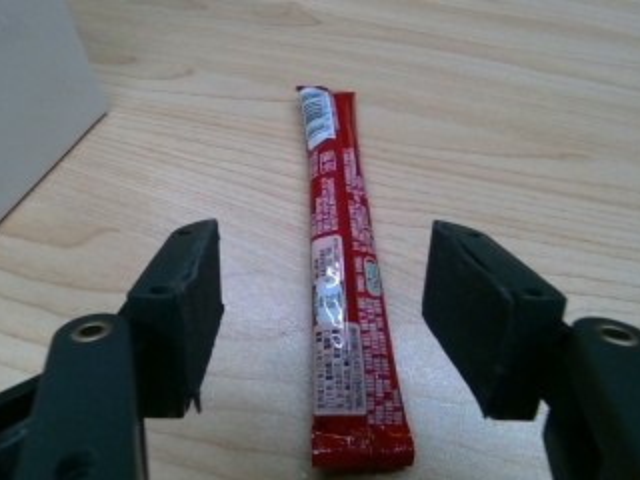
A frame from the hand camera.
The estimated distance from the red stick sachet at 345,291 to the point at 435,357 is 0.034m.
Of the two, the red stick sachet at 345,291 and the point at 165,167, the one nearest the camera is the red stick sachet at 345,291.
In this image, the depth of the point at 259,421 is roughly 0.120m.
